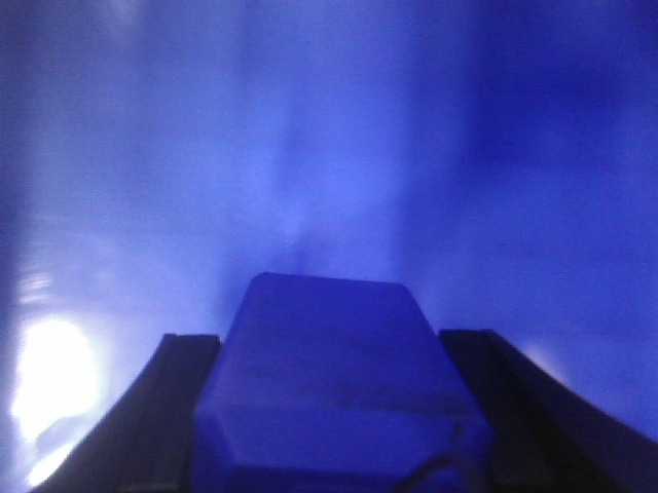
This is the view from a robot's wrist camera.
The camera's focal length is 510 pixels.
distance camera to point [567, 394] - 8.5 centimeters
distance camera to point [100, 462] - 7.1 centimeters
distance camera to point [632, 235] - 20.1 centimeters
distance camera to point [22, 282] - 17.6 centimeters
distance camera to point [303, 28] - 19.1 centimeters
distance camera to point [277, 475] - 6.4 centimeters
